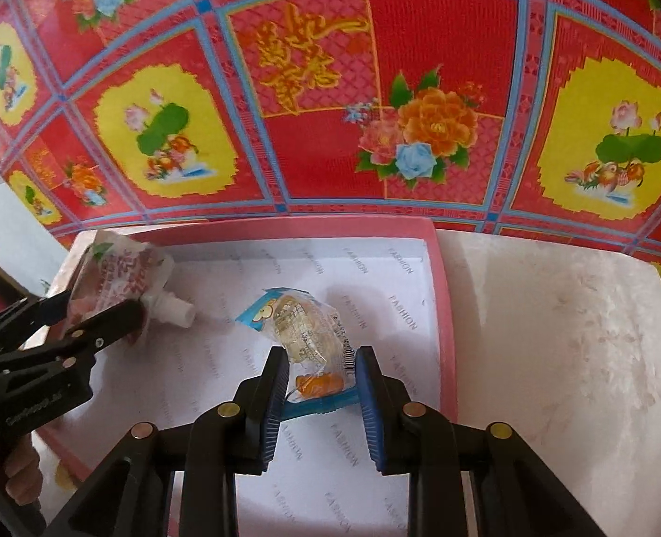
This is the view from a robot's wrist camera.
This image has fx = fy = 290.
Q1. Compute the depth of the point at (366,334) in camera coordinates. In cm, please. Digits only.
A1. 15

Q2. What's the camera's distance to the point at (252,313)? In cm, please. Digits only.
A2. 12

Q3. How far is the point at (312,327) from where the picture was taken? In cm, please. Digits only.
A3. 11

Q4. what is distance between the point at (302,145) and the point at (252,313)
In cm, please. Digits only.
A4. 10

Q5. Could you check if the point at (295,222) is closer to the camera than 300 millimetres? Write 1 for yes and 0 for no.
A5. 1

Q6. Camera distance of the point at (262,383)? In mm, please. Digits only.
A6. 88

